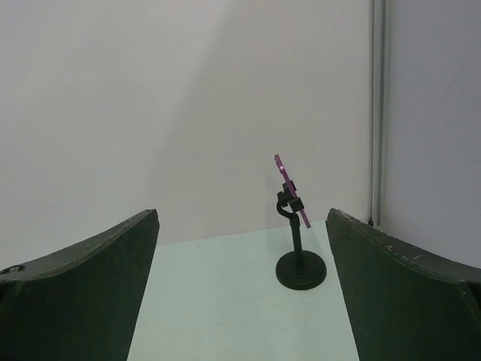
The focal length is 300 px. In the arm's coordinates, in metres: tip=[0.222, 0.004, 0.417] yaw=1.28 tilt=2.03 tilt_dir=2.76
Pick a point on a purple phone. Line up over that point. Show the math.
Purple phone: at (290, 185)
Where the gripper would land: below the image
Gap right in the image ≈ 0.055 m
Gap up in the image ≈ 0.349 m
Image right, in the arm's axes = (cos(yaw), sin(yaw)) = (cos(1.28), sin(1.28)) = (0.287, 0.958)
Image up, in the arm's axes = (-sin(yaw), cos(yaw)) = (-0.958, 0.287)
Move = gap right × image right + gap up × image up = 0.055 × (0.287, 0.958) + 0.349 × (-0.958, 0.287) = (-0.319, 0.153) m
Target = tip + move = (0.222, 0.004) + (-0.319, 0.153) = (-0.097, 0.157) m
Distance to move = √((-0.319)² + 0.153²) = 0.354 m
Lined up before moving (within 0.02 m)? 0.354 ≥ 0.02, so no
